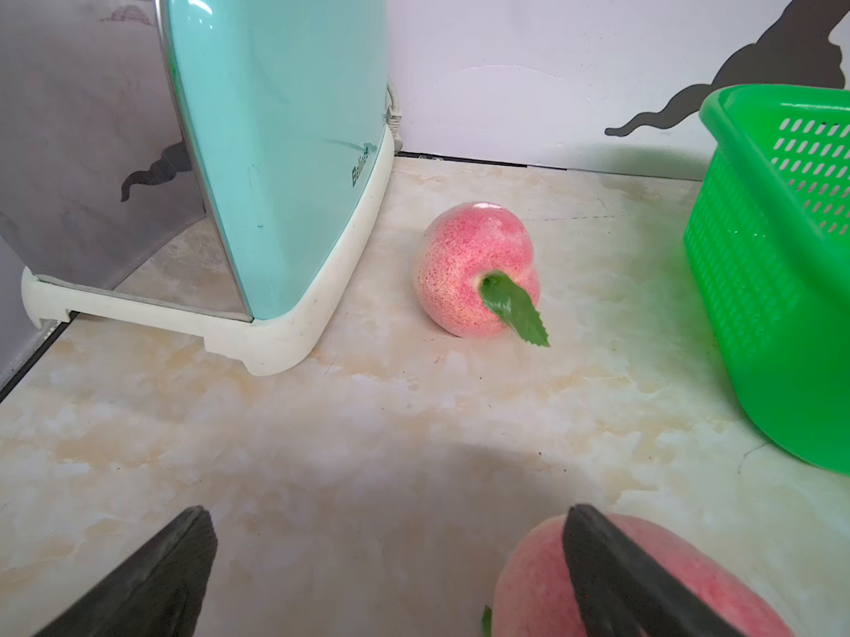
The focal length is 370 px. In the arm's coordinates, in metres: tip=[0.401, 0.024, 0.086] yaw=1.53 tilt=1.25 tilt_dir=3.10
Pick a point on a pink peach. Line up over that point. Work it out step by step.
Pink peach: at (477, 240)
Where the gripper would land: (379, 594)
Gap right in the image ≈ 0.048 m
Gap up in the image ≈ 0.127 m
Image right, in the arm's axes = (cos(yaw), sin(yaw)) = (cos(1.53), sin(1.53)) = (0.041, 0.999)
Image up, in the arm's axes = (-sin(yaw), cos(yaw)) = (-0.999, 0.041)
Move = gap right × image right + gap up × image up = 0.048 × (0.041, 0.999) + 0.127 × (-0.999, 0.041) = (-0.125, 0.053) m
Goal = tip + move = (0.401, 0.024) + (-0.125, 0.053) = (0.276, 0.077) m
Length of the move = √((-0.125)² + 0.053²) = 0.136 m
Lined up to begin with (within 0.02 m)? 0.136 ≥ 0.02, so no
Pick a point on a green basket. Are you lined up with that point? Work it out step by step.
Green basket: at (798, 231)
Where the gripper would land: (379, 594)
Gap right in the image ≈ 0.166 m
Gap up in the image ≈ 0.097 m
Image right, in the arm's axes = (cos(yaw), sin(yaw)) = (cos(1.53), sin(1.53)) = (0.041, 0.999)
Image up, in the arm's axes = (-sin(yaw), cos(yaw)) = (-0.999, 0.041)
Move = gap right × image right + gap up × image up = 0.166 × (0.041, 0.999) + 0.097 × (-0.999, 0.041) = (-0.090, 0.170) m
Goal = tip + move = (0.401, 0.024) + (-0.090, 0.170) = (0.311, 0.194) m
Length of the move = √((-0.090)² + 0.170²) = 0.192 m
Lined up (within 0.02 m)? 0.192 ≥ 0.02, so no
